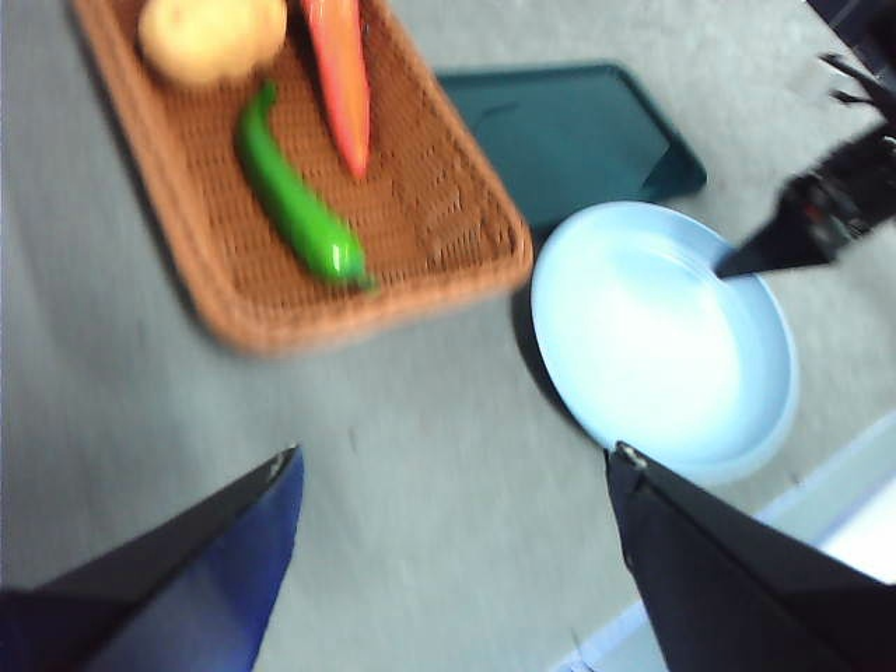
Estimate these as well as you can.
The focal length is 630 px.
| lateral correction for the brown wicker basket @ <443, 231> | Left: 10 millimeters. |
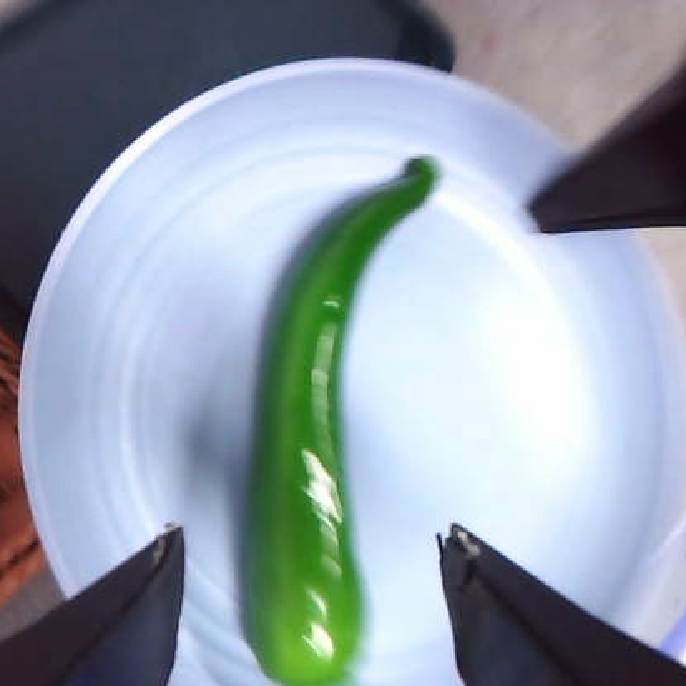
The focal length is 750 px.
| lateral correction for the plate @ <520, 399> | Right: 68 millimeters. |
